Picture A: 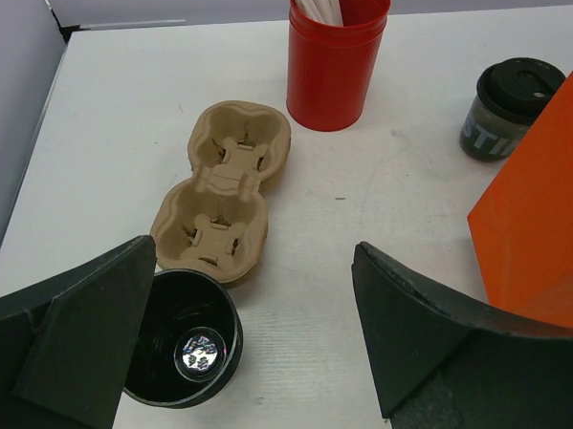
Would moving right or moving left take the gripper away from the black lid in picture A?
left
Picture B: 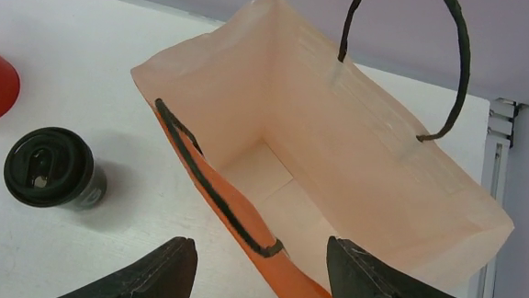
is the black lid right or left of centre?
left
